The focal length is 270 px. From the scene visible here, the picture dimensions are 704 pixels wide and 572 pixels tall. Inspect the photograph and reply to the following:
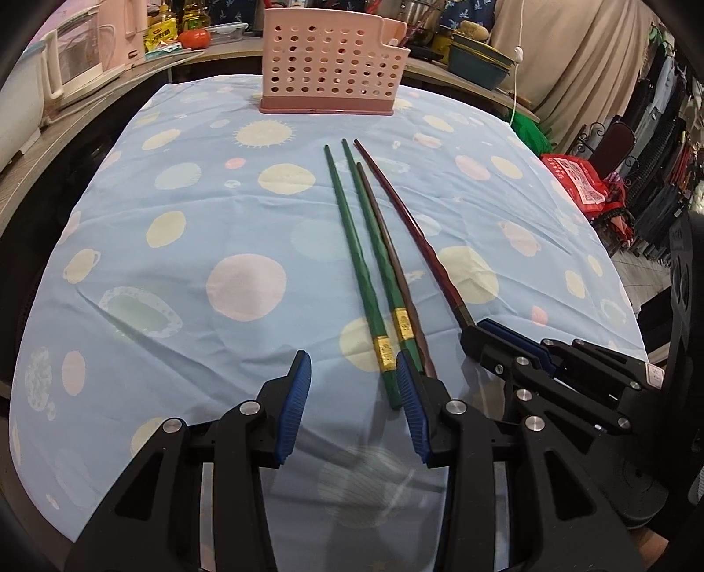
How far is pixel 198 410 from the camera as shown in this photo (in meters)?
0.11

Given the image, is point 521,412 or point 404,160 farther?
point 404,160

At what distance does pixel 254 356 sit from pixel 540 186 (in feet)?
1.35

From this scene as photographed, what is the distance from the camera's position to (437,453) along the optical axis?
6.4 centimetres

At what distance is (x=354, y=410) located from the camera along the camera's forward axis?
12.6 centimetres

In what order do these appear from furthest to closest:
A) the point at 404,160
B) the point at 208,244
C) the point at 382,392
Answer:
the point at 404,160
the point at 208,244
the point at 382,392

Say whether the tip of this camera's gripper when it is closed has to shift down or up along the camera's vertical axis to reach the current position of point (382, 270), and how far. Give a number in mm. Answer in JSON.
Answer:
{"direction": "up", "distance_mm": 44}

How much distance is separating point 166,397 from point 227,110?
34.9 centimetres

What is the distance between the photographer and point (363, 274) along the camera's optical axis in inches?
6.67

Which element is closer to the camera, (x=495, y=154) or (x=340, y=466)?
(x=340, y=466)

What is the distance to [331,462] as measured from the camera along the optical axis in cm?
11.0

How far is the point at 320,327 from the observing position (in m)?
0.15

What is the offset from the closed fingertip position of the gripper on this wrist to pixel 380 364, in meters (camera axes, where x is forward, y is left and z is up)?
(0.010, -0.015, -0.007)

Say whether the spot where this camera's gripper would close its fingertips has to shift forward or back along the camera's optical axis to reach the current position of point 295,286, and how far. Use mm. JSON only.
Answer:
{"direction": "forward", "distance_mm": 28}

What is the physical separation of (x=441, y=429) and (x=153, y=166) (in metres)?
0.31

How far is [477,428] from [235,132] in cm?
32.7

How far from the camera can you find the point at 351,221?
0.19 meters

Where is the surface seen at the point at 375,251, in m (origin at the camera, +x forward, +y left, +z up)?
(0.182, -0.015, 0.023)

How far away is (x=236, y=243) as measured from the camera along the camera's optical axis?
0.17 metres

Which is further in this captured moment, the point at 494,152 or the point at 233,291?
the point at 494,152

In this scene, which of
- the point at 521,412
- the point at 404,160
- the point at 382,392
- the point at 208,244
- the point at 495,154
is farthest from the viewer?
the point at 495,154

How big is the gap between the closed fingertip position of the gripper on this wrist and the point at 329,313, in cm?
3.2

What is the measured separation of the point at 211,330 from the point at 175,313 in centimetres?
2.7

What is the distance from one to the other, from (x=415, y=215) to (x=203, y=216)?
16.5cm

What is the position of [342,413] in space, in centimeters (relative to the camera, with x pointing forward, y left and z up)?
(12.5, 0.5, -6.4)

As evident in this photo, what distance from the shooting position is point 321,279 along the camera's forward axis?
16.4cm

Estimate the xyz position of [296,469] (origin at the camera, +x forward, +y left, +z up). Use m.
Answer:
(0.105, 0.027, -0.088)
